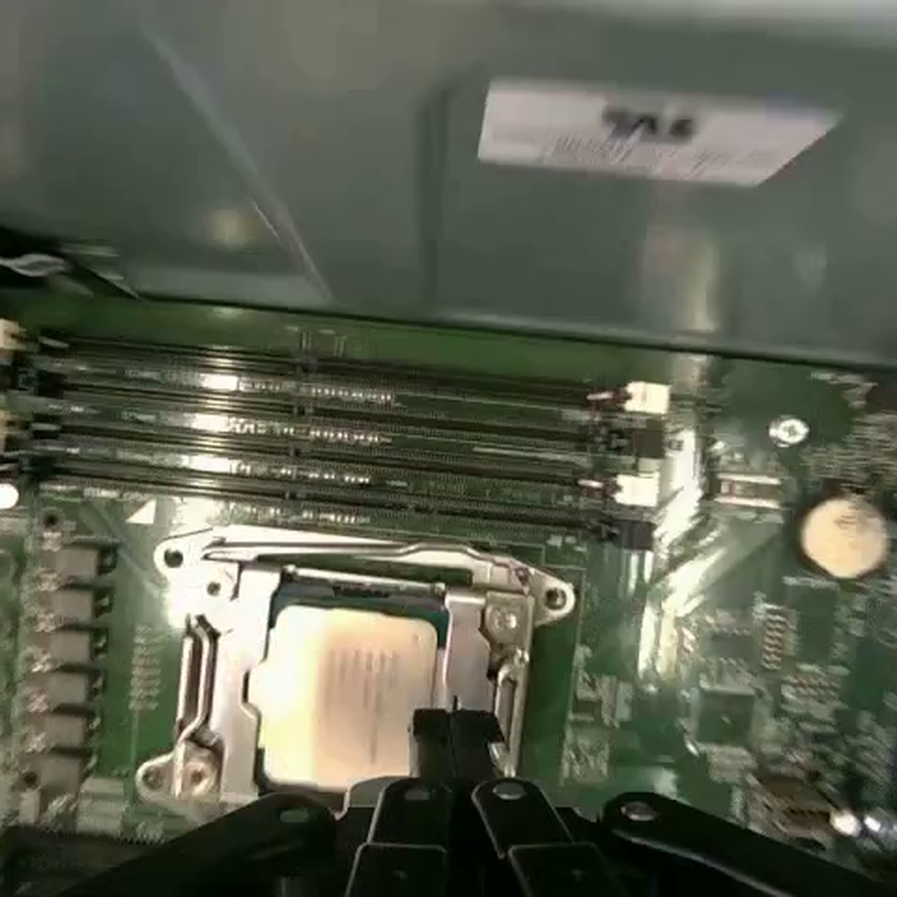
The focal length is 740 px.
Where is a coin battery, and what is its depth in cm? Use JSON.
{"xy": [841, 533], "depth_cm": 17.5}
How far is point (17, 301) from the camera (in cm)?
18.3
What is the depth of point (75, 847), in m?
0.185
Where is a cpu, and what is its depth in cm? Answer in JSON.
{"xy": [337, 690], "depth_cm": 17.7}
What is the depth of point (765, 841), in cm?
9.7
